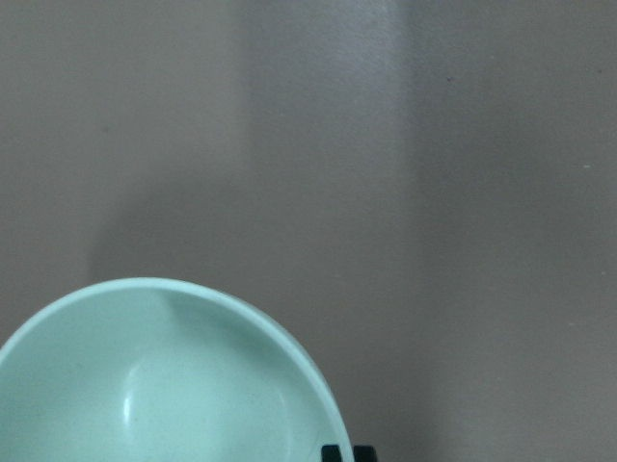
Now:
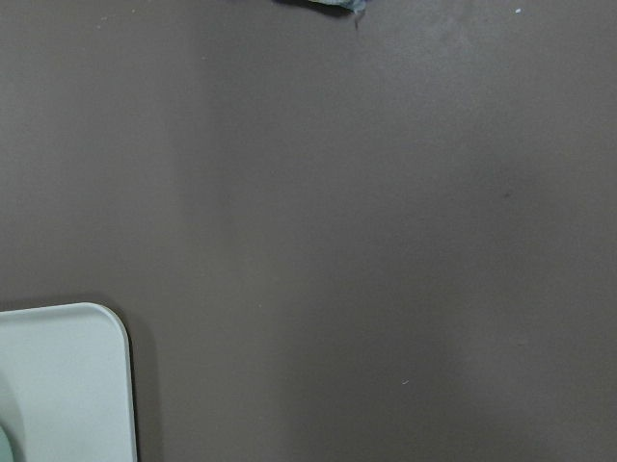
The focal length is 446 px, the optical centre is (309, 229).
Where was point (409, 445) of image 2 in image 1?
out of view
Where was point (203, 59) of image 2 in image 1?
out of view
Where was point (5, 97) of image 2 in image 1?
out of view
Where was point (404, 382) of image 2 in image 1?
out of view
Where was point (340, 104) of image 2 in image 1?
out of view
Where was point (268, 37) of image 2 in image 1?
out of view
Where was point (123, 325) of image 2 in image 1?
out of view
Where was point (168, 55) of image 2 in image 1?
out of view
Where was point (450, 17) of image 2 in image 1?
out of view
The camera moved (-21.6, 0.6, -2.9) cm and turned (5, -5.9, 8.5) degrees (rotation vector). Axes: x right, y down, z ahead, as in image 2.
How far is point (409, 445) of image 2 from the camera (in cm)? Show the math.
In image 1: out of view, so can't triangulate
Depth by eye ≈ 29.1 cm
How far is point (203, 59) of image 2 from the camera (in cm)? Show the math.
In image 1: out of view, so can't triangulate
Depth by eye ≈ 34.6 cm
